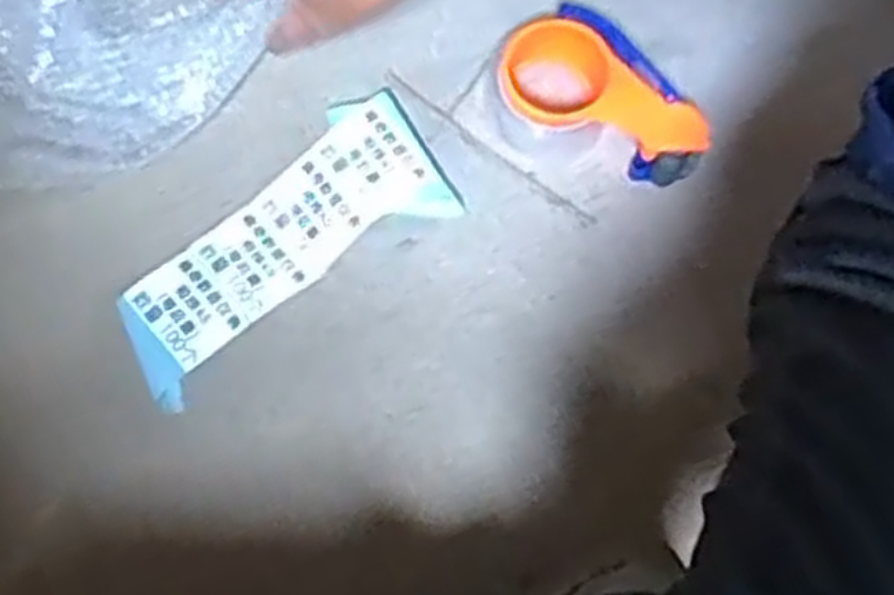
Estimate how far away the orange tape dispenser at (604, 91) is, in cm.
79.5
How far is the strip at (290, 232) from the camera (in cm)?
79.3
